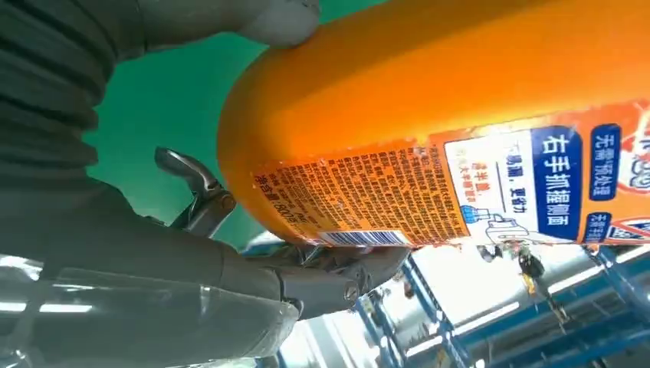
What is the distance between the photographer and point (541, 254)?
10.622ft

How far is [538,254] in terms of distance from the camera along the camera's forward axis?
3.25 metres

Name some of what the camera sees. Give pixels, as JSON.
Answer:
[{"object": "bottle", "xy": [460, 116]}]

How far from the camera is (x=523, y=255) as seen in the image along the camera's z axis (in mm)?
3282
